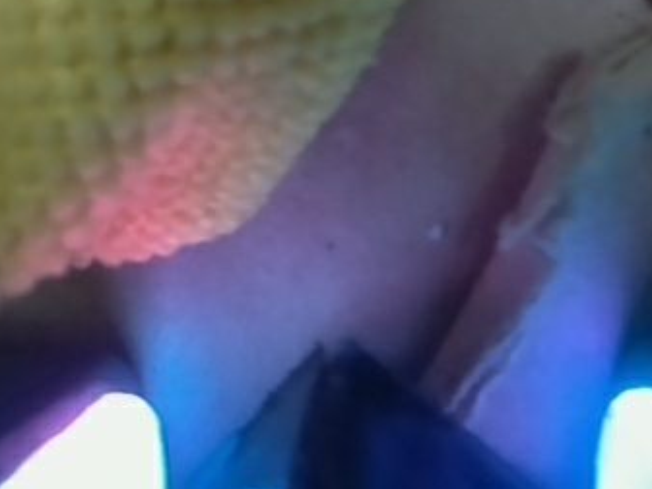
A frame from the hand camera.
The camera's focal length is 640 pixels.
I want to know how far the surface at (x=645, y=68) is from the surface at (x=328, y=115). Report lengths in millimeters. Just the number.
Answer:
24
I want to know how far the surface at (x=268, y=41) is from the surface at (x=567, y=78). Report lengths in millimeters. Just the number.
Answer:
24
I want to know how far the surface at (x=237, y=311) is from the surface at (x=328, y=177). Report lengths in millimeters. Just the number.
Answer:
14
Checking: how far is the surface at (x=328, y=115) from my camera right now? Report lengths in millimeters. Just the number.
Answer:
44
